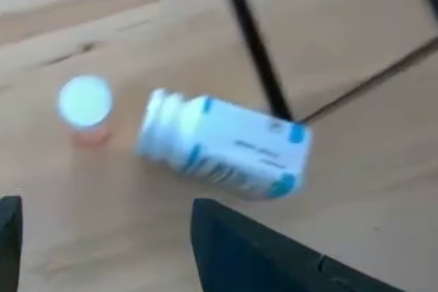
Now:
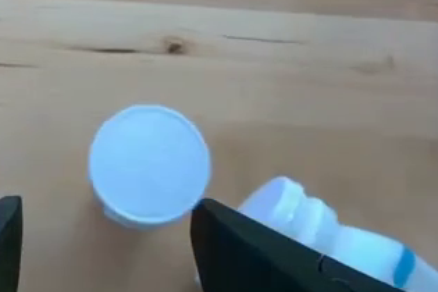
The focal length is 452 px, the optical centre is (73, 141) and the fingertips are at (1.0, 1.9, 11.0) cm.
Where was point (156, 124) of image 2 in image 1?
[83, 85]
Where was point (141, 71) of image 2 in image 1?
[74, 66]
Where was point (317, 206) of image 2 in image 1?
[173, 97]
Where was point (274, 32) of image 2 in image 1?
[139, 19]
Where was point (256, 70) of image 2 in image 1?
[135, 42]
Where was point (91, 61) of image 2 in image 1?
[47, 70]
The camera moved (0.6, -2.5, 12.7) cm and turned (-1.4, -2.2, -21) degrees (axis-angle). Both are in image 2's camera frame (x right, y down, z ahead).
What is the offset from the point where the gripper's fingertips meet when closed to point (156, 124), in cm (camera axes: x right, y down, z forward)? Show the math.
Same point in image 1: (83, 85)
Lens distortion: small
With the camera's turn undone = (83, 85) rotated by (1.4, 2.2, 21) degrees = (122, 84)
Parallax in y = 84 - 124 = -40 px
Pixels from centre = 84 - 141 = -57 px
Depth = (focal length * move down - pixels from centre * move ahead) / parallax = (452 * (-2.5) - (-57) * 12.7) / (-40) = (-1130 - (-723.9)) / (-40) = -406.1 / (-40) = 10.2 cm
Right of the camera = (x - centre x) * depth / focal length = (156 - 73) * 10.2 / 452 = 1.9 cm
Down from the camera = (y - centre y) * depth / focal length = (124 - 141) * 10.2 / 452 = -0.4 cm
From the fingertips = (right, down, depth) - fingertips = (1.9, -0.4, 10.2) - (1.0, 1.9, 11.0) = (0.9, -2.3, -0.8) cm
Between the fingers? no
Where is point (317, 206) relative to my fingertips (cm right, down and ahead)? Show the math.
Same point in image 1: (173, 97)
Lens distortion: small
With the camera's turn undone = (173, 97) rotated by (1.4, 2.2, 21) degrees = (202, 128)
Parallax in x = 202 - 317 = -115 px
Pixels from centre = 202 - 73 = 129 px
Depth = (focal length * move right - pixels from centre * move ahead) / parallax = (452 * 0.6 - 129 * 12.7) / (-115) = (271.2 - 1638.3) / (-115) = -1367.1 / (-115) = 11.9 cm
Right of the camera = (x - centre x) * depth / focal length = (317 - 73) * 11.9 / 452 = 6.4 cm
Down from the camera = (y - centre y) * depth / focal length = (206 - 141) * 11.9 / 452 = 1.7 cm
From the fingertips = (right, down, depth) - fingertips = (6.4, 1.7, 11.9) - (1.0, 1.9, 11.0) = (5.4, -0.2, 0.9) cm
Between the fingers? no
